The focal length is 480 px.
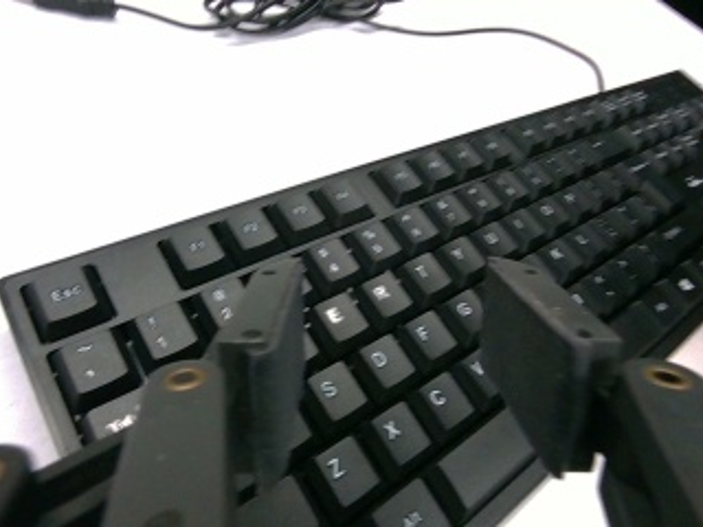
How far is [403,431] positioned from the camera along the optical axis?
135 millimetres

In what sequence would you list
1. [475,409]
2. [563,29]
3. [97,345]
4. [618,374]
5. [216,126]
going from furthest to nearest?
[563,29] > [216,126] > [475,409] > [97,345] > [618,374]

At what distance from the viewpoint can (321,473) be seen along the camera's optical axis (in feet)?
0.405

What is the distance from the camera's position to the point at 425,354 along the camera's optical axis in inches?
5.91

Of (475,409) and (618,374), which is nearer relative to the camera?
(618,374)

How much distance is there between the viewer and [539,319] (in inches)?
3.06

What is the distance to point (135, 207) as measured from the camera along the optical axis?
177 mm

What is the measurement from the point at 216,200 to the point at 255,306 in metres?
0.115

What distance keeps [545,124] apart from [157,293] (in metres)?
0.206

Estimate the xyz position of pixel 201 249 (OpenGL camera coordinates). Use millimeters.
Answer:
(-47, 4, -148)

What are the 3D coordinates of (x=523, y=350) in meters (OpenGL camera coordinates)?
(0.030, -0.015, -0.083)

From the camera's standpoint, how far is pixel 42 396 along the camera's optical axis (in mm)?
119

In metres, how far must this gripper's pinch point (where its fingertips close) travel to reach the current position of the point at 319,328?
0.042

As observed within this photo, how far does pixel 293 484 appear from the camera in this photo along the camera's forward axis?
0.394 ft

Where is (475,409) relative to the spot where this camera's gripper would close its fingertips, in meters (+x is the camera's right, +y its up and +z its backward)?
(0.027, -0.037, -0.032)

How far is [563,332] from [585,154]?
0.198 m

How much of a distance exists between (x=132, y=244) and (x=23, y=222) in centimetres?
4.8

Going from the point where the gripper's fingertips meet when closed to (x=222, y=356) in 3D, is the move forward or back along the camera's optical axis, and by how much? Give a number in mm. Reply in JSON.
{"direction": "back", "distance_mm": 39}

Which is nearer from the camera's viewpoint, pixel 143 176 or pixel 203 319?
pixel 203 319

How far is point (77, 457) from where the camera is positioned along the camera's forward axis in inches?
2.56

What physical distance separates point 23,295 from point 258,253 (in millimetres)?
66

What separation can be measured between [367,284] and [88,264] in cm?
8.5

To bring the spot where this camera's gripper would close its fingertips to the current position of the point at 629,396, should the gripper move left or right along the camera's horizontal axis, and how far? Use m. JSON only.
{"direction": "right", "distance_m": 0.026}

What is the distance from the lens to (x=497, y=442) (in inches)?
5.60

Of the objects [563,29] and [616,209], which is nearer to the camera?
[616,209]

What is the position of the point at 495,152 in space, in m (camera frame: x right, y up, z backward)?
(0.066, 0.051, -0.217)

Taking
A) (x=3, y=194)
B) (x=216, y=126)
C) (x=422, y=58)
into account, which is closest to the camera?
(x=3, y=194)
